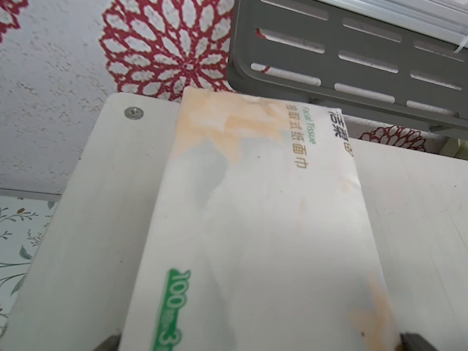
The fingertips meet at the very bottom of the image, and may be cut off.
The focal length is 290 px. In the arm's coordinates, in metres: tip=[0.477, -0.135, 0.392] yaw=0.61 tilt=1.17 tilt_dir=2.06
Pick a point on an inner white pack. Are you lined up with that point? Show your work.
Inner white pack: at (258, 299)
Spot straight below the gripper: (271, 349)
Error right in the image ≈ -0.009 m
Error up in the image ≈ 0.008 m
Image right, in the arm's axes = (cos(yaw), sin(yaw)) = (cos(0.61), sin(0.61)) = (0.820, 0.573)
Image up, in the arm's axes = (-sin(yaw), cos(yaw)) = (-0.573, 0.820)
Move = error right · image right + error up · image up = -0.009 · (0.820, 0.573) + 0.008 · (-0.573, 0.820) = (-0.012, 0.001) m
New position = tip + move = (0.477, -0.135) + (-0.012, 0.001) = (0.465, -0.134) m
Length of the move = √((-0.012)² + 0.001²) = 0.012 m
Lined up (within 0.02 m)? 0.012 < 0.02, so yes
